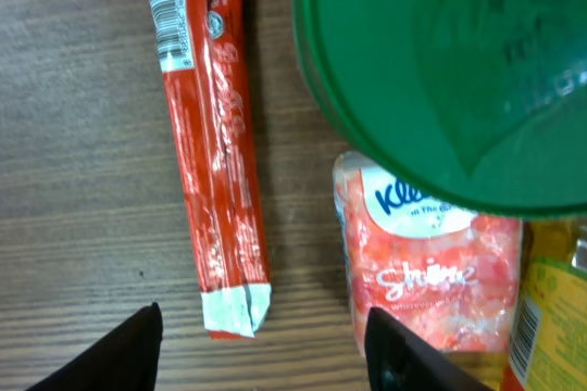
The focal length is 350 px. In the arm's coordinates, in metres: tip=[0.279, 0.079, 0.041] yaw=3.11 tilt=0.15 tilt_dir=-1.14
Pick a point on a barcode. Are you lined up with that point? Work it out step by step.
Barcode: at (528, 318)
Spot straight below the gripper: (270, 252)
Error right in the image ≈ 0.089 m
Error up in the image ≈ -0.014 m
Image right, in the arm's axes = (cos(yaw), sin(yaw)) = (cos(3.11), sin(3.11)) = (-1.000, 0.032)
Image up, in the arm's axes = (-sin(yaw), cos(yaw)) = (-0.032, -1.000)
Move = error right · image right + error up · image up = 0.089 · (-1.000, 0.032) + (-0.014) · (-0.032, -1.000) = (-0.089, 0.017) m
New position = tip + move = (0.279, 0.079) + (-0.089, 0.017) = (0.190, 0.096) m
Length of the move = √((-0.089)² + 0.017²) = 0.091 m
Lined up (within 0.02 m)? 0.091 ≥ 0.02, so no
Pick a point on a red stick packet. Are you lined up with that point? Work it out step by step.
Red stick packet: at (199, 30)
Spot straight below the gripper: (270, 252)
Error right in the image ≈ -0.023 m
Error up in the image ≈ 0.078 m
Image right, in the arm's axes = (cos(yaw), sin(yaw)) = (cos(3.11), sin(3.11)) = (-1.000, 0.032)
Image up, in the arm's axes = (-sin(yaw), cos(yaw)) = (-0.032, -1.000)
Move = error right · image right + error up · image up = -0.023 · (-1.000, 0.032) + 0.078 · (-0.032, -1.000) = (0.021, -0.079) m
New position = tip + move = (0.279, 0.079) + (0.021, -0.079) = (0.300, 0.000) m
Length of the move = √(0.021² + (-0.079)²) = 0.082 m
Lined up (within 0.02 m)? 0.082 ≥ 0.02, so no
